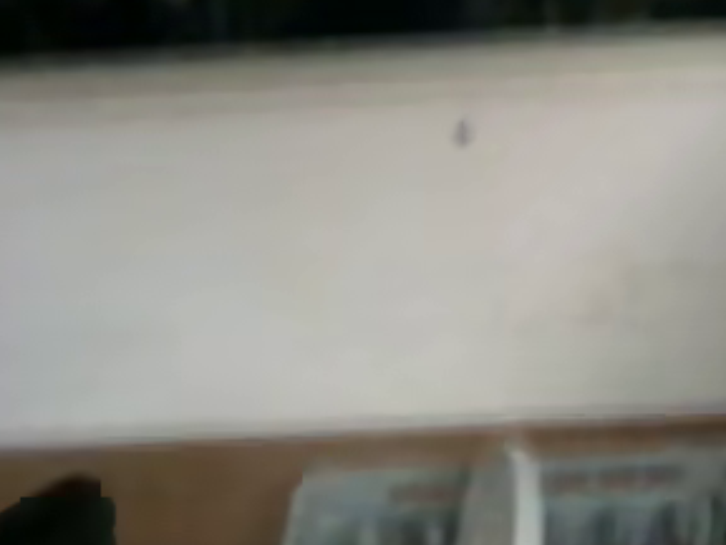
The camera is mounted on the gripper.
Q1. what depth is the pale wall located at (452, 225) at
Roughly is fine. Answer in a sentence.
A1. That's 73 cm.

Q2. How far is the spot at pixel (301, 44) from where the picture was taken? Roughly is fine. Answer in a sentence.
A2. The depth is 66 cm.

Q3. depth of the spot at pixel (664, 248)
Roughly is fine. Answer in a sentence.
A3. I'd estimate 72 cm.

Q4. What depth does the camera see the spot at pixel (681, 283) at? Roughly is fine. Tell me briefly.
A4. Looks like 74 cm.

